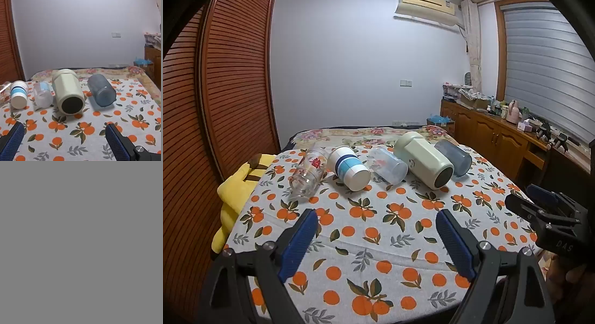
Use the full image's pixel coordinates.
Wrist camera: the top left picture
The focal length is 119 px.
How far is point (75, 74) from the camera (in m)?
0.365
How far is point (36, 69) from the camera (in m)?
2.454
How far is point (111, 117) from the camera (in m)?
0.278
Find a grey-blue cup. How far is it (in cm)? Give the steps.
Location: (101, 90)
Endpoints: (92, 96), (110, 83)
Apparent size = √((110 - 92)² + (96 - 83)²) = 22 px
Actual size ≈ 5.9 cm
Distance = focal length · actual size / apparent size = 119 · 5.9 / 22 = 31.9 cm
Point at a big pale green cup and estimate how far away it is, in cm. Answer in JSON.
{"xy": [68, 93], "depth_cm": 27.9}
